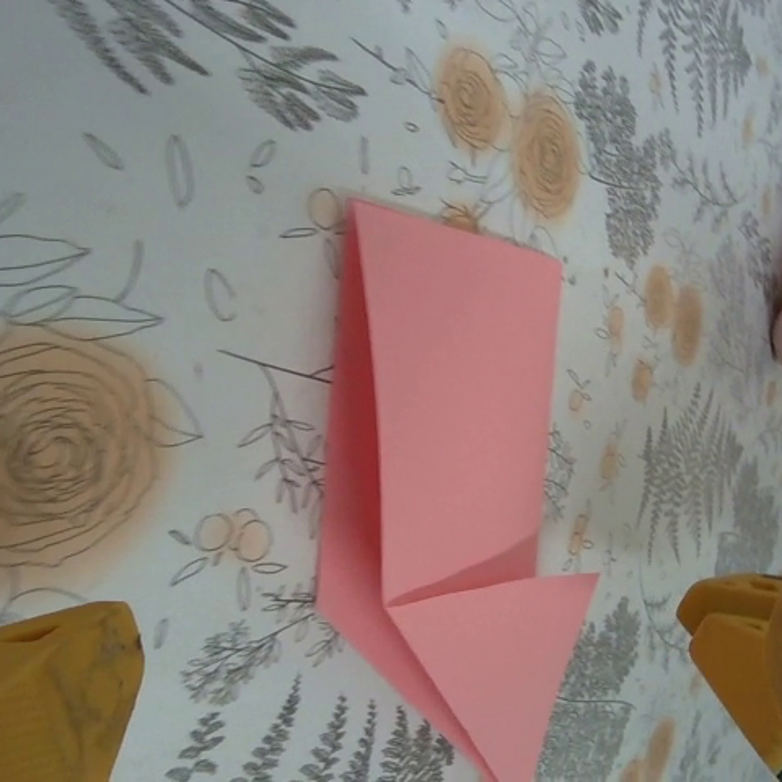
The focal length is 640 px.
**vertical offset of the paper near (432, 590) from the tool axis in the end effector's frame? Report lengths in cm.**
6 centimeters down

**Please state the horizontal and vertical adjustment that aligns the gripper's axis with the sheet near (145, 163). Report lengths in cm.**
6 centimeters left; 6 centimeters up

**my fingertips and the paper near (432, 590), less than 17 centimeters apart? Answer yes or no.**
yes

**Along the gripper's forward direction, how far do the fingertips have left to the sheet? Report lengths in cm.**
5 centimeters

